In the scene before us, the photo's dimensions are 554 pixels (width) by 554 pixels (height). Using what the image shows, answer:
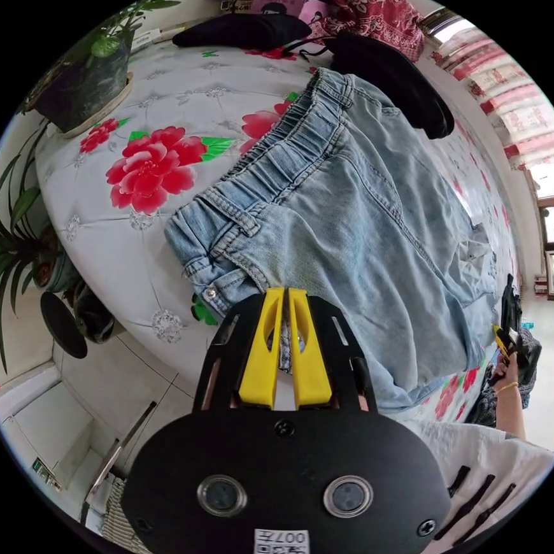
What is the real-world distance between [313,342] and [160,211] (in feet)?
0.579

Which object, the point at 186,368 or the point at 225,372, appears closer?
the point at 225,372

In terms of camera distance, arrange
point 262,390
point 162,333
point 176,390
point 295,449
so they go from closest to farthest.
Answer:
point 295,449
point 262,390
point 162,333
point 176,390

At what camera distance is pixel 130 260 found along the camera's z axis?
0.454 ft

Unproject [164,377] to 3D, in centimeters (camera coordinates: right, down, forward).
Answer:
(-66.9, 56.9, 82.7)

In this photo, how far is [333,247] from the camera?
15.9cm

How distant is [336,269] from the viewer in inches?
6.29

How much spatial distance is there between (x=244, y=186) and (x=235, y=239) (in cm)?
5.8

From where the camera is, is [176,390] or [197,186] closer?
[197,186]

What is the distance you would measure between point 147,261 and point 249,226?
0.331ft

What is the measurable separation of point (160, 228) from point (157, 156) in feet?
0.311

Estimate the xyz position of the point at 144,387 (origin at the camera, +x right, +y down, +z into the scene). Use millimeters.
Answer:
(-825, 644, 785)

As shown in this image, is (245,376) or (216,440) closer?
(216,440)

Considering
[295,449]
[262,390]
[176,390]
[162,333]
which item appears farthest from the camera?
[176,390]

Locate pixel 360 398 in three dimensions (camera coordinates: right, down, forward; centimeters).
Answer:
(3.3, 4.7, 5.6)

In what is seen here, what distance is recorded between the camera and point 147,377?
795 millimetres

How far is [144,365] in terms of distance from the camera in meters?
0.796

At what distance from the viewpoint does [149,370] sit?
80.4 centimetres

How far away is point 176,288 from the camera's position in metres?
0.147

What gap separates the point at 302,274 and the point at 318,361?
0.096 metres

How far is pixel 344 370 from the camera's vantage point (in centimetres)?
6.5

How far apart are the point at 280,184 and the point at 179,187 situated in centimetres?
10.3

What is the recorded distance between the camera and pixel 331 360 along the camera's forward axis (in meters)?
0.070
